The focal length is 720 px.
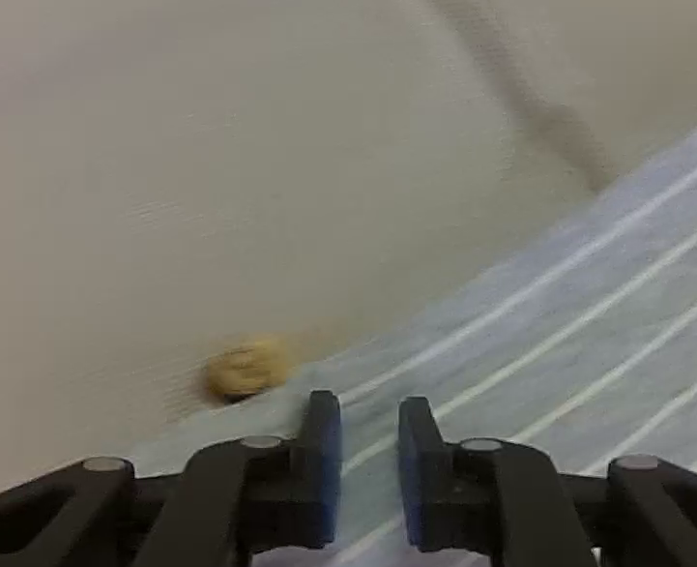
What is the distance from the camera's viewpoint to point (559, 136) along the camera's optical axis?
0.198 meters

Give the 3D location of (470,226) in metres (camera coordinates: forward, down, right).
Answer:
(0.187, -0.015, 0.032)

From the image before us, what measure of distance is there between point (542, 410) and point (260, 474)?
78 mm

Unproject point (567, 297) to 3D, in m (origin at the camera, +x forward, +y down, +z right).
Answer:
(0.168, 0.004, 0.052)

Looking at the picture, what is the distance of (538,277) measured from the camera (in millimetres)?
169

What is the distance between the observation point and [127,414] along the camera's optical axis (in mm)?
162

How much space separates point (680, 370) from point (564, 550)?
4.08 inches

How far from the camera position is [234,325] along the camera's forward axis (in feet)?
0.565

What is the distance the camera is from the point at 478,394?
0.157 meters

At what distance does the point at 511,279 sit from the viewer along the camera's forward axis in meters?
0.169

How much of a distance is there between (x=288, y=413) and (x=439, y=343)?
3.7cm

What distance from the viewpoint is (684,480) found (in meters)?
0.086

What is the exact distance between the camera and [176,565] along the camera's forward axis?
0.231 ft

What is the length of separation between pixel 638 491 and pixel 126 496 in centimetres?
6.6

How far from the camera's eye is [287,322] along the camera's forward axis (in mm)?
174

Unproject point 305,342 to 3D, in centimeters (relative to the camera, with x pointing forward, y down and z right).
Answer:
(17.4, 1.4, -1.0)
